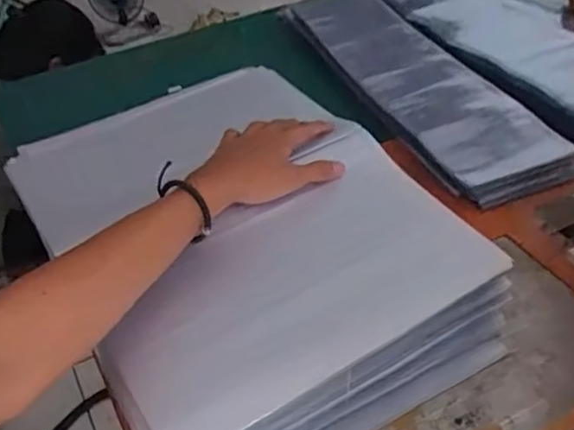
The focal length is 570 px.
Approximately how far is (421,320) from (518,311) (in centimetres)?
15.6

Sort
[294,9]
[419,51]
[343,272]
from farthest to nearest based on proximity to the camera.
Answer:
[294,9], [419,51], [343,272]

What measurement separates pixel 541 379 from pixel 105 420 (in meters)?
1.128

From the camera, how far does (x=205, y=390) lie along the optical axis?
0.418 m

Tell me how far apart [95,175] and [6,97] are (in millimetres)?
920

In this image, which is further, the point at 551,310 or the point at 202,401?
the point at 551,310

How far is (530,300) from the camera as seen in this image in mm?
568

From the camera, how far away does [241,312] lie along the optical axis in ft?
1.536

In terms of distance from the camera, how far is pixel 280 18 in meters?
1.059

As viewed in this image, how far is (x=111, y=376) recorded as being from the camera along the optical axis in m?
0.428

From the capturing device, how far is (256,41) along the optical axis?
108.2 cm

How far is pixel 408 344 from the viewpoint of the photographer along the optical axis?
0.461 metres

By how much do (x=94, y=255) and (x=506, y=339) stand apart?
1.222 feet

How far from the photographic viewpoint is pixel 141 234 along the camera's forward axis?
17.42 inches

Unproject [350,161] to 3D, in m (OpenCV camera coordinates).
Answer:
(0.065, -0.052, 0.597)

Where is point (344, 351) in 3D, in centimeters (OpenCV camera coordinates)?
(4.5, 10.8, 43.7)

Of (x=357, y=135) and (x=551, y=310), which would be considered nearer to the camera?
(x=551, y=310)

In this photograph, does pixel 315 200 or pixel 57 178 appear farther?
pixel 57 178

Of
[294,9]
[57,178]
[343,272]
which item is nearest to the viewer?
[343,272]

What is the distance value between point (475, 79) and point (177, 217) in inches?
21.06

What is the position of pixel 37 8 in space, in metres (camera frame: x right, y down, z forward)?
(-0.704, -0.571, 1.727)

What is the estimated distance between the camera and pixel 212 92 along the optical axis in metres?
0.758

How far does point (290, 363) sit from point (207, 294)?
102 mm
